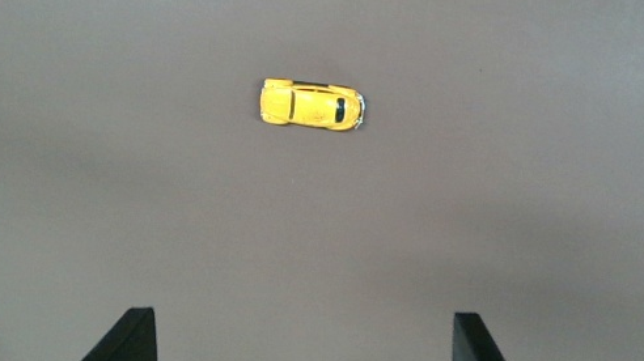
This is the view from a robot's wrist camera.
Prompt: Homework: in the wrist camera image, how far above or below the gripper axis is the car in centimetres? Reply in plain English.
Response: Seen from the wrist camera, the car sits off the gripper axis vertically, at 5.0 cm up.

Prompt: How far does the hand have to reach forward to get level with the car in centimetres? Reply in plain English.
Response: For the fingertips to be even with the car, the arm must advance 36.1 cm.

